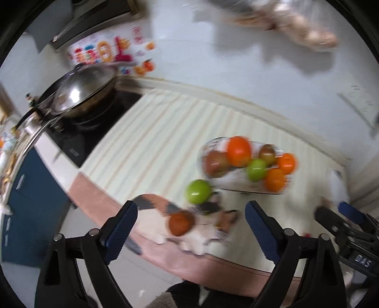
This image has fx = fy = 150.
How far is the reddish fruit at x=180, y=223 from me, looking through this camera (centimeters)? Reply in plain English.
The estimated depth of the reddish fruit at x=180, y=223 from the camera is 27.3 centimeters.
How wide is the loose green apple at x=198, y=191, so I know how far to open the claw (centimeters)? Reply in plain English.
The real-world width of the loose green apple at x=198, y=191 is close to 5.5 centimeters.
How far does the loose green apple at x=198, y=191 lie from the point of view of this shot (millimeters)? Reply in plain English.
From where the picture was taken, the loose green apple at x=198, y=191 is about 309 millimeters away.
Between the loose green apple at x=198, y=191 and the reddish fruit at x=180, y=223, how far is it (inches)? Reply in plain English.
The real-world distance between the reddish fruit at x=180, y=223 and the loose green apple at x=198, y=191 is approximately 3.1 inches.
